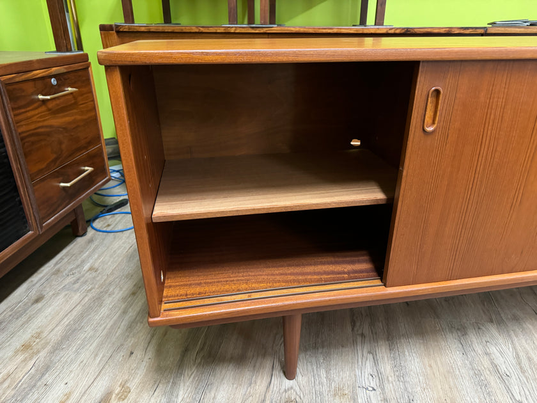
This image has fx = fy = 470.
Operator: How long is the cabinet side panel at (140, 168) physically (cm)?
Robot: ~48.0 centimetres
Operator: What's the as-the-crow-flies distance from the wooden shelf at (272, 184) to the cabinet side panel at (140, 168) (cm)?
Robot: ~29.6 centimetres
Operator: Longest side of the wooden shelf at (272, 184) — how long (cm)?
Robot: ~53.0 centimetres
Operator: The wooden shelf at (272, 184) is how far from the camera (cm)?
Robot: ~104.4 centimetres
